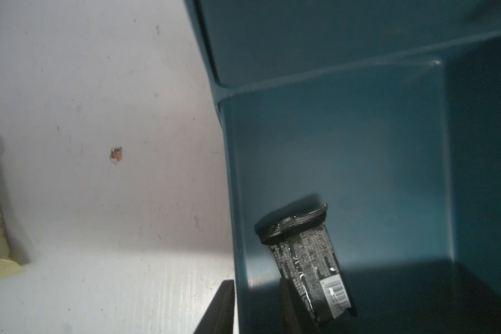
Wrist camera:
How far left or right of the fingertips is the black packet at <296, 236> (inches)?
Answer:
1.5 to the right
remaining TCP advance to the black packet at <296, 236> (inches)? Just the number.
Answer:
1.6
